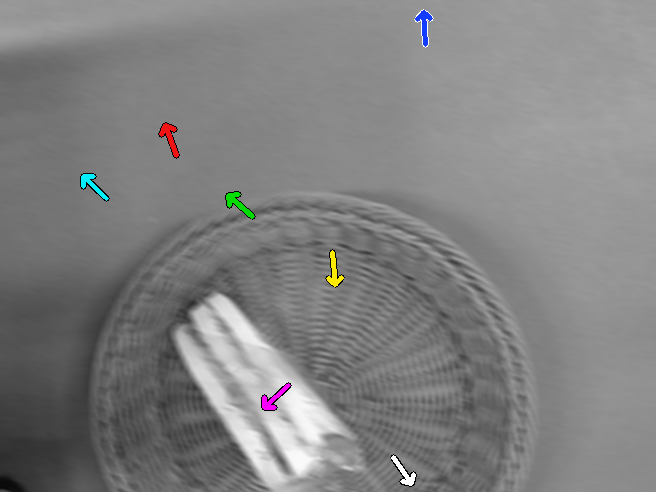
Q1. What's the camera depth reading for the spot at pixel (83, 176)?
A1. 55.8 cm

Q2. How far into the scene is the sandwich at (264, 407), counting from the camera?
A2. 47.0 cm

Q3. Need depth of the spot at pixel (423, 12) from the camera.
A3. 54.0 cm

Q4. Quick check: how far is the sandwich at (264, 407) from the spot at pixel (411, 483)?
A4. 15.3 cm

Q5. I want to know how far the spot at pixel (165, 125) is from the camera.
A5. 55.3 cm

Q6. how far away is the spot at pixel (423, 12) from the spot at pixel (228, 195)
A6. 18.4 cm

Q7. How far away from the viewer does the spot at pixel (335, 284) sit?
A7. 54.5 cm

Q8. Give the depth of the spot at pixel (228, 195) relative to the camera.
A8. 55.6 cm

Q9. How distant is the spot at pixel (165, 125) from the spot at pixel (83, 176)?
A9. 7.1 cm

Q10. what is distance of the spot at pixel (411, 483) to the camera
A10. 56.1 cm

